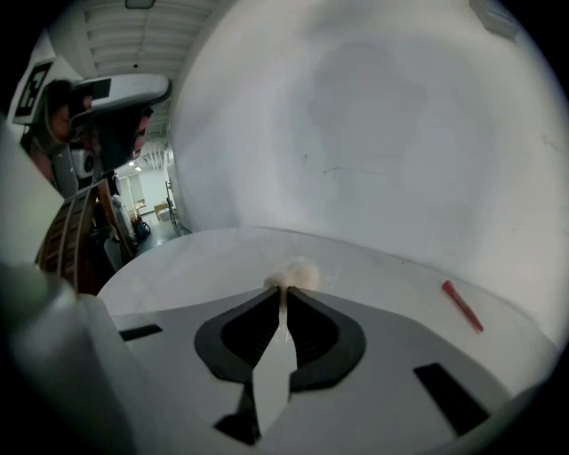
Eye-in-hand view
(1) Guess how far point (245, 217) is from the lens. (in mm) Return JSON.
Solution: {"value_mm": 644}
(2) How far would I have to move to get from point (245, 153) to point (249, 246) in a straight line, in mm? Return JSON.
Solution: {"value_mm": 369}
(3) What is the distance between the camera and point (382, 228), in mm? Return JSON.
Solution: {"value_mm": 257}
(4) How far off is point (223, 220) from whoever took this picture, in mm? Return JSON.
Solution: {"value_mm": 875}
